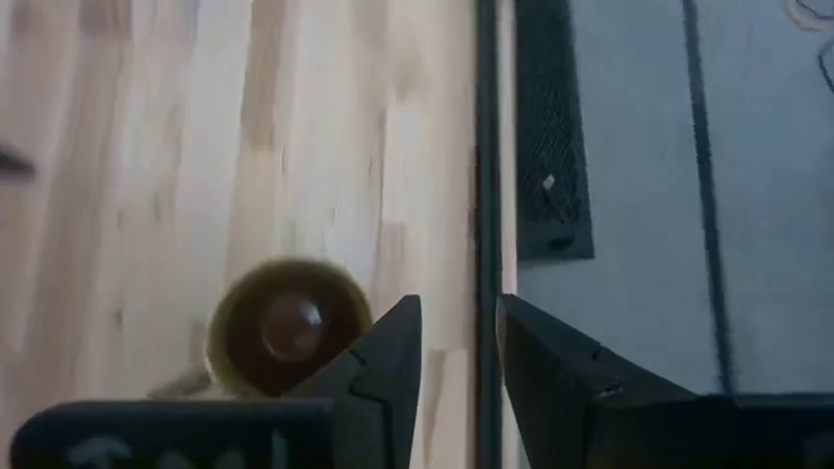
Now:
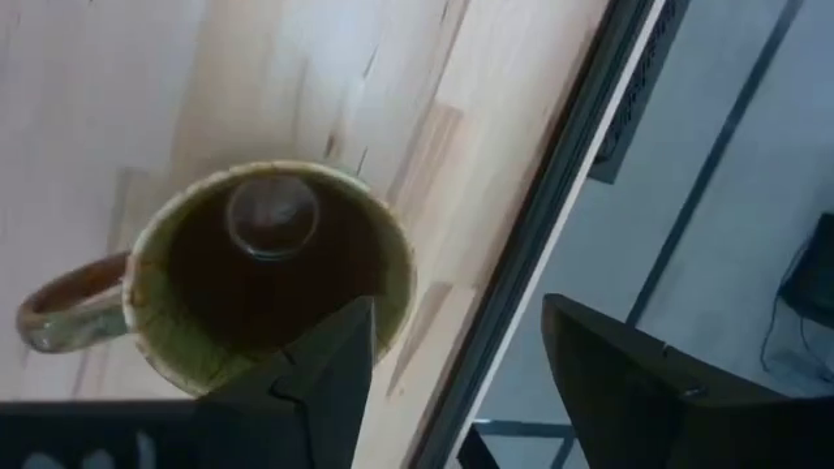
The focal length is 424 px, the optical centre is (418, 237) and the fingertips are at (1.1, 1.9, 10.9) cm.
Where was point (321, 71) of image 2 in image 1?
[304, 225]
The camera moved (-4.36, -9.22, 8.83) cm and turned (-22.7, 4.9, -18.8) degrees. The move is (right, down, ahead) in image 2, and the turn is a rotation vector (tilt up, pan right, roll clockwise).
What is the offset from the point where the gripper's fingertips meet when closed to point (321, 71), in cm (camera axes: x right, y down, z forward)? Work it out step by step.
In image 1: (304, 225)
Lens distortion: small
Corrected for the turn = (304, 225) rotated by (22.7, -4.9, 18.8) degrees = (290, -5)
Shift in y = -5 - 71 = -76 px
Pixels from centre = -5 - 237 = -242 px
Depth = (focal length * move down - pixels from centre * move ahead) / shift = (424 * (-9.22) - (-242) * 8.83) / (-76) = (-3909.28 - (-2136.86)) / (-76) = -1772.42 / (-76) = 23.3 cm
Right of the camera = (x - centre x) * depth / focal length = (321 - 418) * 23.3 / 424 = -5.3 cm
Down from the camera = (y - centre y) * depth / focal length = (71 - 237) * 23.3 / 424 = -9.1 cm
From the fingertips = (right, down, depth) - fingertips = (-5.3, -9.1, 23.3) - (1.1, 1.9, 10.9) = (-6.4, -11.0, 12.4) cm
Between the fingers? no
